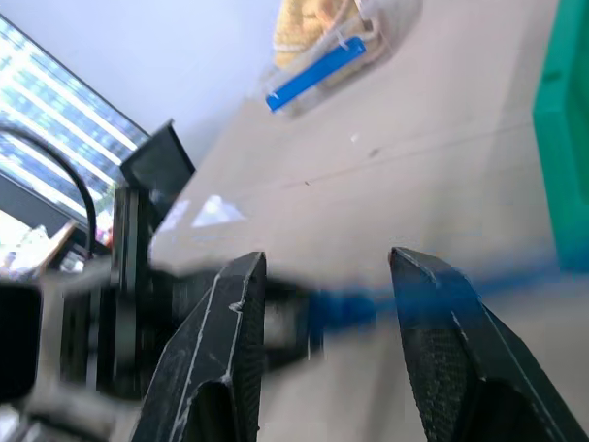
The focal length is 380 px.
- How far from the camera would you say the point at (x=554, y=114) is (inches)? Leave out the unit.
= 5.1
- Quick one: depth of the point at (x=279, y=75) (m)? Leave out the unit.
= 0.481
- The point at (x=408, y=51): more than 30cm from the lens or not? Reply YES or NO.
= YES
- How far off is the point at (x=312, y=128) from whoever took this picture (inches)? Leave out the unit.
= 18.2
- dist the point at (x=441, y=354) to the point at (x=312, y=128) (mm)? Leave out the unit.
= 416
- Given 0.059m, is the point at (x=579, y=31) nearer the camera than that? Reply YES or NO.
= NO
